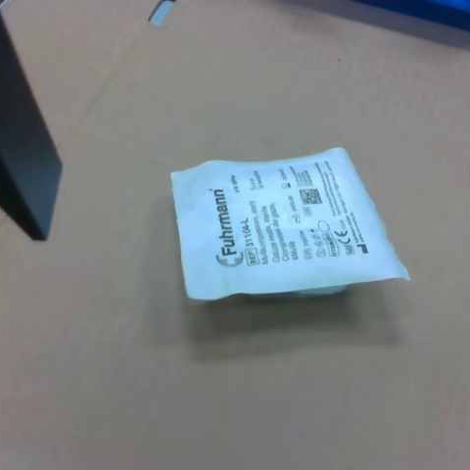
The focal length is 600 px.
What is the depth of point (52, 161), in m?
0.117
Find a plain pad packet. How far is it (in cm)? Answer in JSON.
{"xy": [293, 225], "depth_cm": 23.9}
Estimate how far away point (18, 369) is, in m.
0.221
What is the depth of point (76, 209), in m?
0.265
